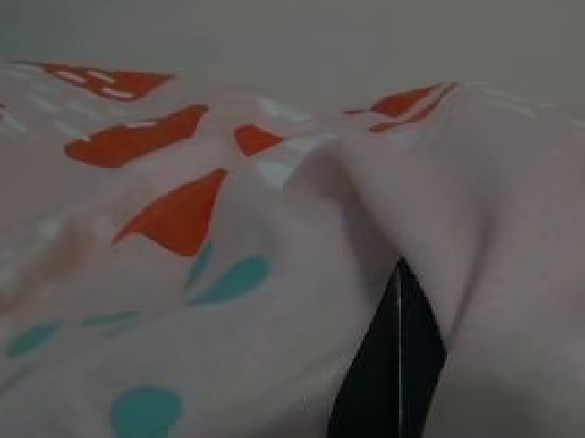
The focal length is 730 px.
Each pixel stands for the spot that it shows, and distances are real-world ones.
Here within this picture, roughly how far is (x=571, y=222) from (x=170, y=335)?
60 mm

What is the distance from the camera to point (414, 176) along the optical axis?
110 mm

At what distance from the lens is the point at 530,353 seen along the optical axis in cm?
6.9

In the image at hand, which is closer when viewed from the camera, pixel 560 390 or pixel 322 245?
pixel 560 390

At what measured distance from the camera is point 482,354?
0.072 m

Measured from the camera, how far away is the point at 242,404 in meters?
0.099

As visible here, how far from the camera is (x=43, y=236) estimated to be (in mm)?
203

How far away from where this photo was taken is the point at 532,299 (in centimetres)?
7.5

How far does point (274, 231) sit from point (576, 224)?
56 mm

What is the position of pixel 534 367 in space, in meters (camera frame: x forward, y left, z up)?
(0.068, -0.023, -0.014)

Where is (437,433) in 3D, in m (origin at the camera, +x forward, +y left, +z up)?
(0.071, -0.014, -0.021)

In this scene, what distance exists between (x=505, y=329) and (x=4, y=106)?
0.808ft

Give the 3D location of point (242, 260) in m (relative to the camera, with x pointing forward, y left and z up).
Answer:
(0.125, 0.008, -0.007)

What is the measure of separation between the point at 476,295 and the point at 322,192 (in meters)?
0.055

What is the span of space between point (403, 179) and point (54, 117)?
0.664 ft

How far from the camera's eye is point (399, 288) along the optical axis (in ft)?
0.268

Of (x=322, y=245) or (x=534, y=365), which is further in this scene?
(x=322, y=245)

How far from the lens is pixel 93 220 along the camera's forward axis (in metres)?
0.214

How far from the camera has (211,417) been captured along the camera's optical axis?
99mm

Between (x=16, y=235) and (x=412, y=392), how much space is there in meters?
0.156
